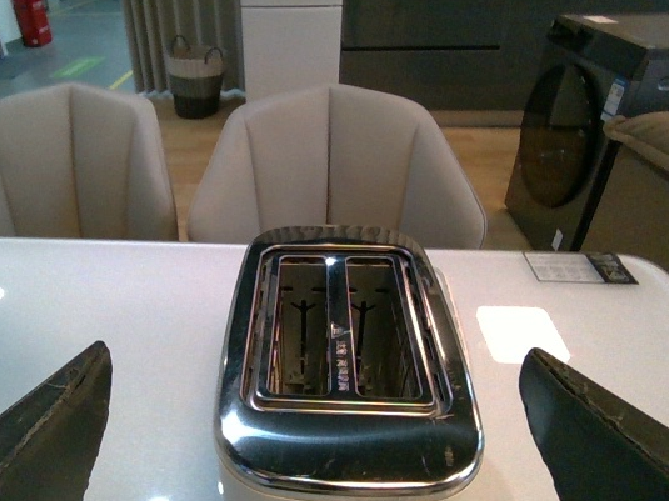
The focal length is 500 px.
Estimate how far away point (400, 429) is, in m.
0.27
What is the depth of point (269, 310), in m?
0.35
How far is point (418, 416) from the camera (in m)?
0.27
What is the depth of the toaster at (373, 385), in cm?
29.5
